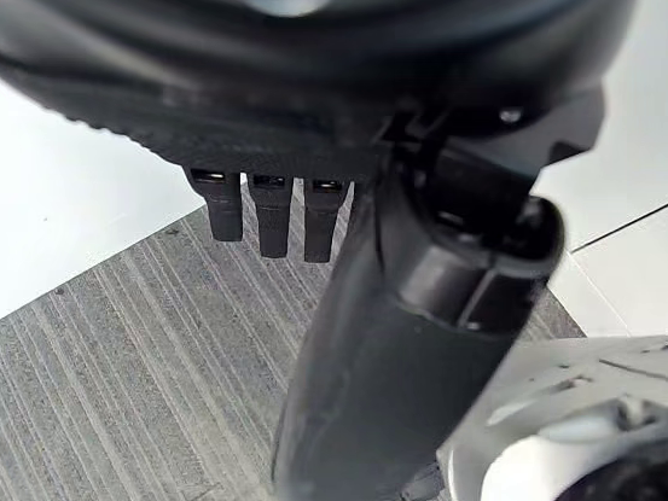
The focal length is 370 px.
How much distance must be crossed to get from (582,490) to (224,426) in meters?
0.579

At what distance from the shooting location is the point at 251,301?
607mm

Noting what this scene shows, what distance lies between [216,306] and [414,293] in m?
0.593

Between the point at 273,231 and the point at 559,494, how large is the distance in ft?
0.389

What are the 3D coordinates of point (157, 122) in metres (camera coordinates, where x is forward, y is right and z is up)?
(0.057, -0.027, 0.019)

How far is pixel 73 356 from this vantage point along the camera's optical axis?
1.884 feet

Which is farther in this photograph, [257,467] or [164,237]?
[164,237]

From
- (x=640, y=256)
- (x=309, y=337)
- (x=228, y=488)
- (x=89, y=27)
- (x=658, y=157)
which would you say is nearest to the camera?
(x=89, y=27)

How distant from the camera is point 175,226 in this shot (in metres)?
0.636

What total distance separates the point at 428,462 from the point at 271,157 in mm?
69

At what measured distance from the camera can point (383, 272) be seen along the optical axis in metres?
0.055

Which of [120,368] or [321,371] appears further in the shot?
[120,368]

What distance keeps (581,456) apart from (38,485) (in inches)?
28.53

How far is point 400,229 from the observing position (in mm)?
53

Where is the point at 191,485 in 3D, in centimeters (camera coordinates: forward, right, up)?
(53.3, -21.2, -35.1)

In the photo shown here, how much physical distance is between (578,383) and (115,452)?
651mm

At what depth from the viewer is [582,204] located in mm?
497

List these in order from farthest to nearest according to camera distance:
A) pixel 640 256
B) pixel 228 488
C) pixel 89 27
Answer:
pixel 228 488 > pixel 640 256 > pixel 89 27

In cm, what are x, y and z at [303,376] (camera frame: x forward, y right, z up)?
(6.8, -0.6, -2.4)

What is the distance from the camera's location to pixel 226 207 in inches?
4.95

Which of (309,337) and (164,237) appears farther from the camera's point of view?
(164,237)

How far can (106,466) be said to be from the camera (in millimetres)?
533

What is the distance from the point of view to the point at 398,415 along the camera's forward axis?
6.6 cm
